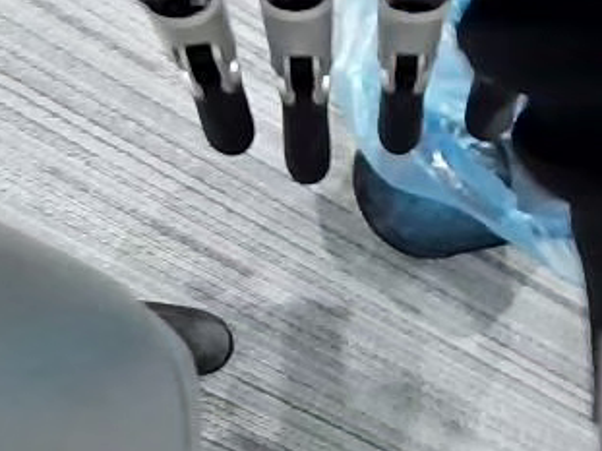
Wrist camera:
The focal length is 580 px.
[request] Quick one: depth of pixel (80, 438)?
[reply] About 15.7 cm
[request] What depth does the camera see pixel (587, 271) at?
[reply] About 6.0 cm
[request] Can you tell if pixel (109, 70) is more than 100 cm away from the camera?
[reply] No
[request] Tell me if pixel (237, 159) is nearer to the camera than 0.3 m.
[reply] No
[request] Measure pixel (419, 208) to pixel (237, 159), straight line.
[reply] About 18.0 cm
